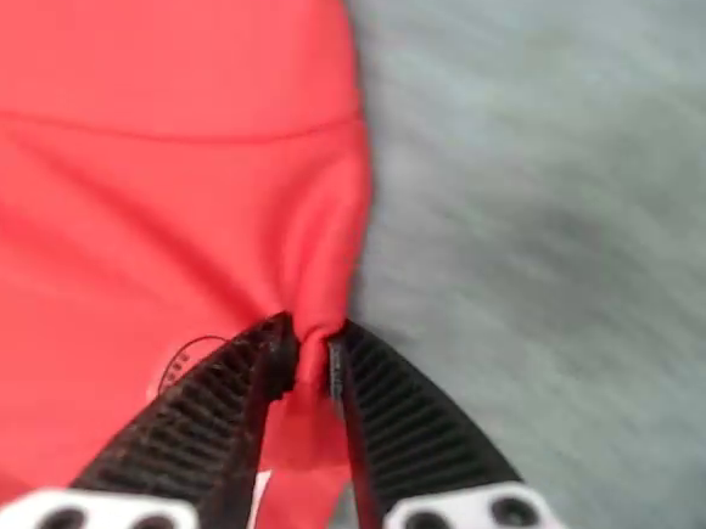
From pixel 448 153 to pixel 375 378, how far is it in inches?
1.76

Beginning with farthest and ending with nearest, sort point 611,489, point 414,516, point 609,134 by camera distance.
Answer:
point 611,489 > point 609,134 > point 414,516

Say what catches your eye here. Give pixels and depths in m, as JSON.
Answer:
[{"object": "red shirt", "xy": [143, 153], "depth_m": 0.102}]

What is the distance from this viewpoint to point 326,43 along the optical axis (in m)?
0.091

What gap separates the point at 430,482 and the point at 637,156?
0.068 meters

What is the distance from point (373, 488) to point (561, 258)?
0.060m

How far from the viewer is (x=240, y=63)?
0.093 m

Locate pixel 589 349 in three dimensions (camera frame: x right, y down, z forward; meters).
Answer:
(0.052, 0.019, 0.124)

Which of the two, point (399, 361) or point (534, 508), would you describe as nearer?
point (534, 508)

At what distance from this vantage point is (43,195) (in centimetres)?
10.7

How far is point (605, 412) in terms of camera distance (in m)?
0.133

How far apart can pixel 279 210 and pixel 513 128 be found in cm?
4.6

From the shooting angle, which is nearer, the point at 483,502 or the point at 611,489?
the point at 483,502

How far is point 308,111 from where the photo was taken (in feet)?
0.318

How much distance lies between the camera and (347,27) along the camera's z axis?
0.091m

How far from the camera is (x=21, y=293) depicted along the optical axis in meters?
0.119

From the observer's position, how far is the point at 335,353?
0.117 metres

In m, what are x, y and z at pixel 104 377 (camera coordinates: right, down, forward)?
(-0.058, 0.026, 0.129)
